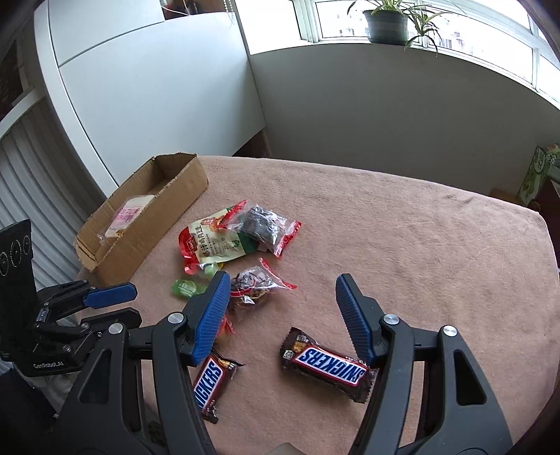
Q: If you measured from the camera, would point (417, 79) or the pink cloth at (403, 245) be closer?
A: The pink cloth at (403, 245) is closer to the camera.
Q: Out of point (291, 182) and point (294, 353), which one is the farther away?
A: Looks like point (291, 182).
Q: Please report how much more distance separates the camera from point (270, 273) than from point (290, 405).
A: Looks like 7.9cm.
